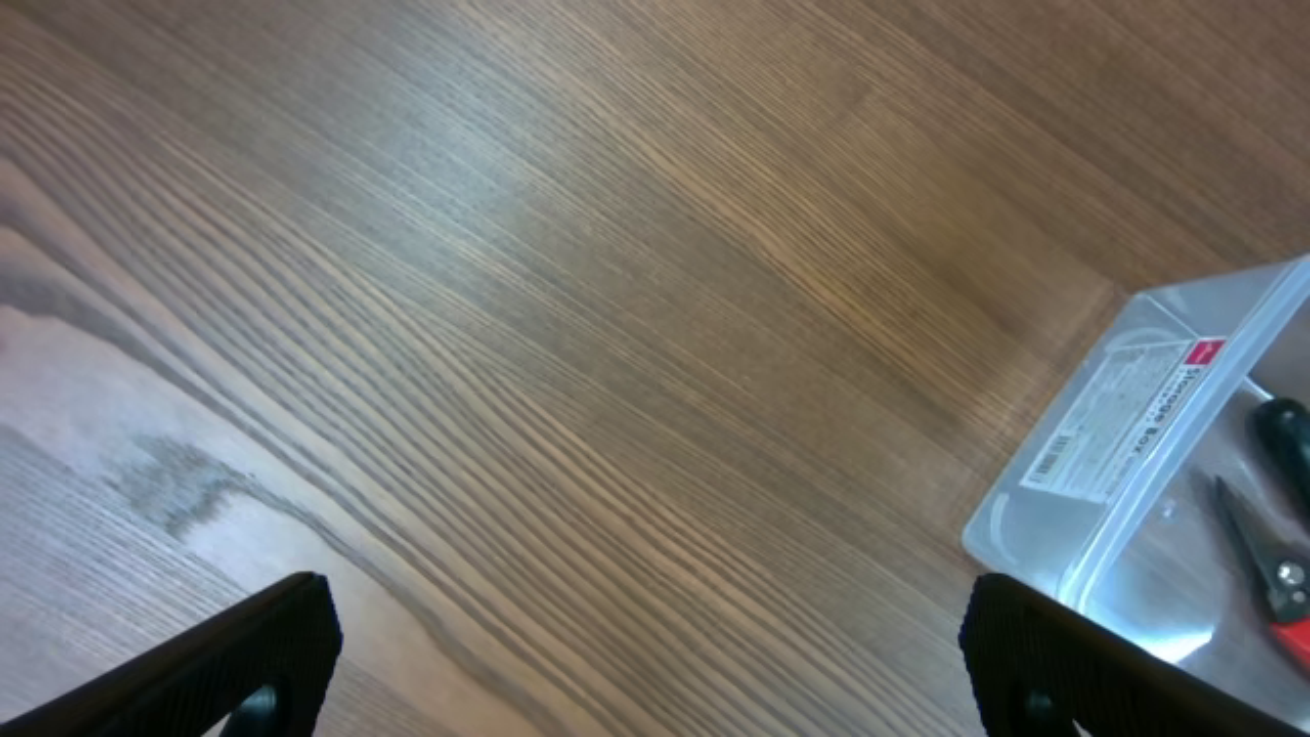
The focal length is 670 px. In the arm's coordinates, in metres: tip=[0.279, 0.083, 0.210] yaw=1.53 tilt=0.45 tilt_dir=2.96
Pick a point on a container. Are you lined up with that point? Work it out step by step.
Container: pixel (1094, 523)
Going straight down, the gripper lands at: (621, 438)
Offset right in the image ≈ 0.172 m
Offset up in the image ≈ -0.022 m
Image right, in the arm's axes = (cos(yaw), sin(yaw)) = (cos(1.53), sin(1.53)) = (0.041, 0.999)
Image up, in the arm's axes = (-sin(yaw), cos(yaw)) = (-0.999, 0.041)
Move = offset right * image right + offset up * image up = 0.172 * (0.041, 0.999) + (-0.022) * (-0.999, 0.041) = (0.029, 0.171) m
Goal = tip + move = (0.279, 0.083) + (0.029, 0.171) = (0.308, 0.254) m
Length of the move = sqrt(0.029^2 + 0.171^2) = 0.173 m
Lined up (within 0.02 m)? 0.173 >= 0.02, so no
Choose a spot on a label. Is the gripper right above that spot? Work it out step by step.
Label: pixel (1139, 387)
Going straight down, the gripper lands at: (621, 438)
Offset right in the image ≈ 0.213 m
Offset up in the image ≈ 0.027 m
Image right, in the arm's axes = (cos(yaw), sin(yaw)) = (cos(1.53), sin(1.53)) = (0.041, 0.999)
Image up, in the arm's axes = (-sin(yaw), cos(yaw)) = (-0.999, 0.041)
Move = offset right * image right + offset up * image up = 0.213 * (0.041, 0.999) + 0.027 * (-0.999, 0.041) = (-0.018, 0.214) m
Goal = tip + move = (0.279, 0.083) + (-0.018, 0.214) = (0.261, 0.297) m
Length of the move = sqrt((-0.018)^2 + 0.214^2) = 0.215 m
Lined up (within 0.02 m)? 0.215 >= 0.02, so no
